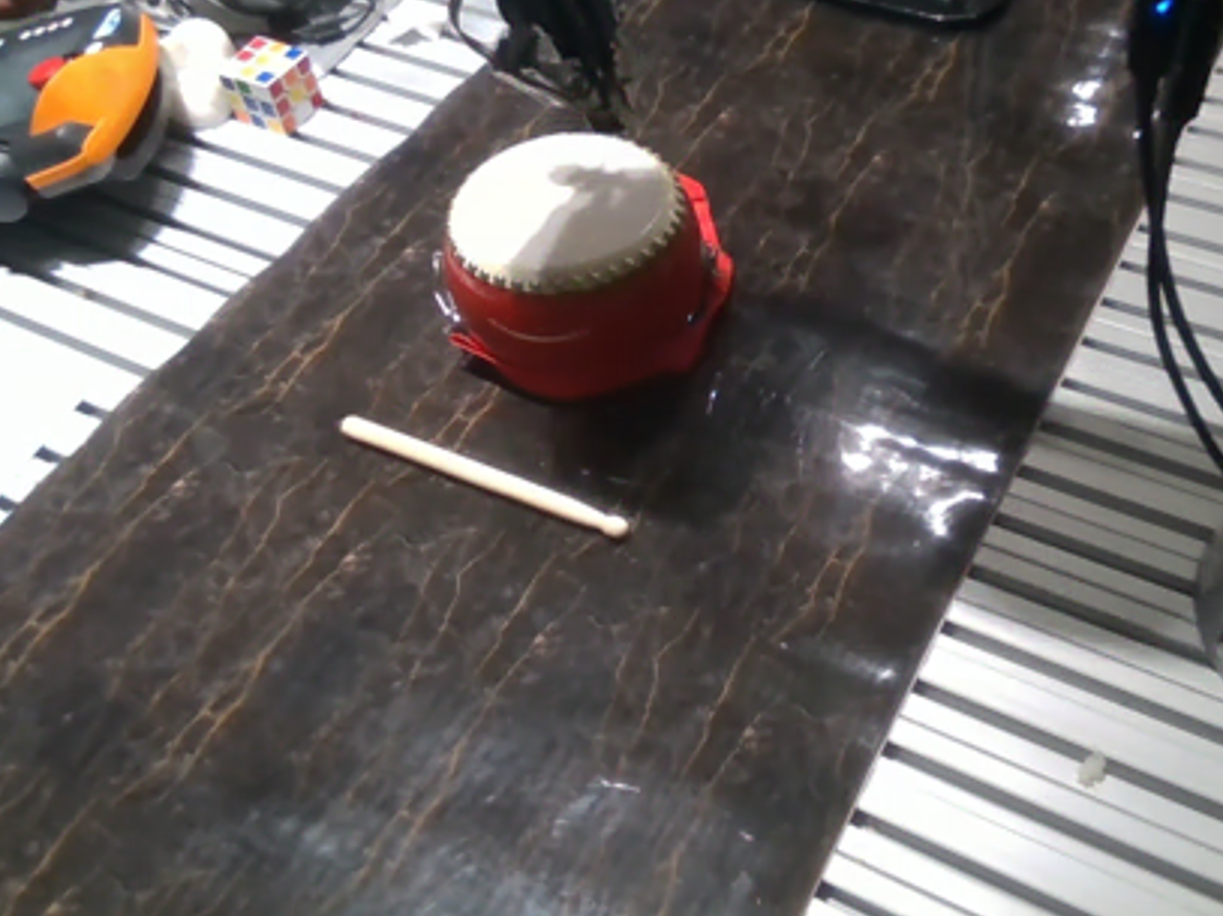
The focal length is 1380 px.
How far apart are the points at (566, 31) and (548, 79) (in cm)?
3.4
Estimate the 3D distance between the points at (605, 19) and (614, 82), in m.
0.037
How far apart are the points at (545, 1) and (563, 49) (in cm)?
3.5
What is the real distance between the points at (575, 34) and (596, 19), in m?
0.027
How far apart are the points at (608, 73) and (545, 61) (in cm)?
7.5
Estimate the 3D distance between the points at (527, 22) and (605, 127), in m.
0.096
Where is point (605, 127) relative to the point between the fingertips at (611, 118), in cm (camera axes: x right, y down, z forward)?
-0.2, 0.9, -1.7
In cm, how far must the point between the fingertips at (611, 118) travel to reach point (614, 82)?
2.5
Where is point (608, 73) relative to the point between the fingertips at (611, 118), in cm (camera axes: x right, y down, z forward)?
0.1, -2.3, -2.0
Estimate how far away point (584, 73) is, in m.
0.801
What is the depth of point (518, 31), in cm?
75.1
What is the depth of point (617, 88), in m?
0.839
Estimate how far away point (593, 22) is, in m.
0.804
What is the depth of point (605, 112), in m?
0.832
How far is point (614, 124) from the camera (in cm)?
83.8
